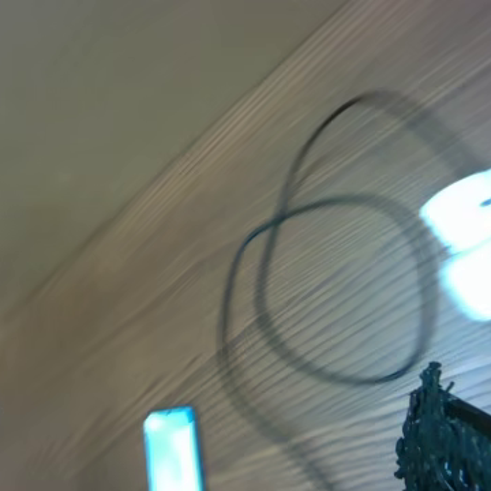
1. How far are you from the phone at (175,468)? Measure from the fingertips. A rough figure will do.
~45 cm
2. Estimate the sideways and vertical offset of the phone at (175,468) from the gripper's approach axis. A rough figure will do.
3 cm to the left, 36 cm down
